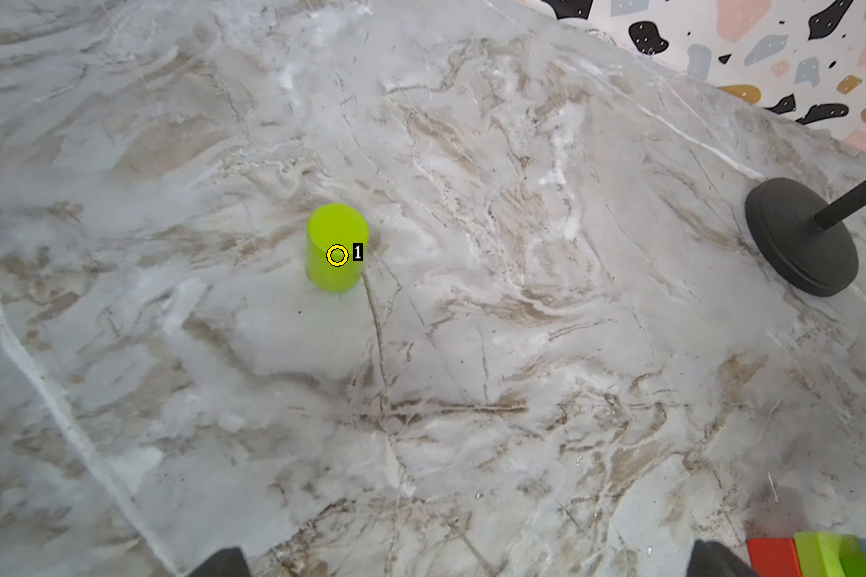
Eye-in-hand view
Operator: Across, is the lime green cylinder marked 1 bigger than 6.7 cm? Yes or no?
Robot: no
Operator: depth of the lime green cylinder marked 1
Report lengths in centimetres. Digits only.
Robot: 21.9
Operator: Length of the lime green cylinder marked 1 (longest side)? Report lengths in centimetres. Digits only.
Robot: 4.5
